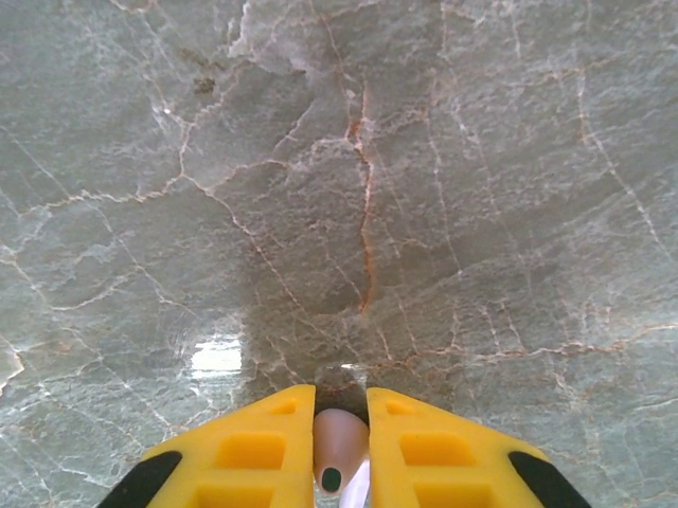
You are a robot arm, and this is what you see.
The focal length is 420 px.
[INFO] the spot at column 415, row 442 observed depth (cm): 7.0
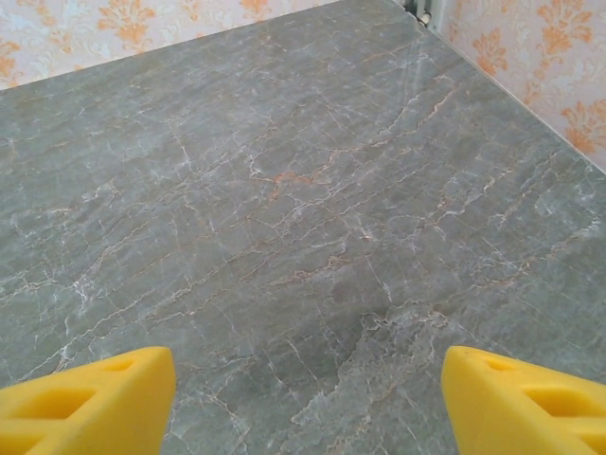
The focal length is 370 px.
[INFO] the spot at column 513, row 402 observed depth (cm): 6.4
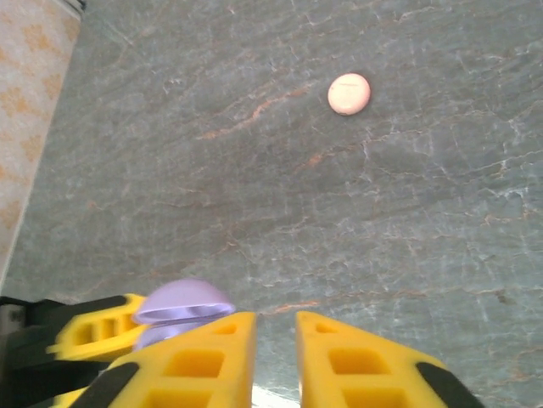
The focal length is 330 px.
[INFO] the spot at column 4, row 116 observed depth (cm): 63.8
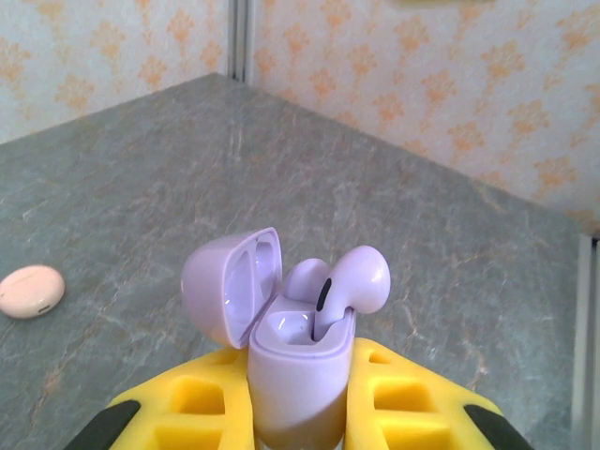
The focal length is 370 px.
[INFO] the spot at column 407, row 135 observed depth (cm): 66.8
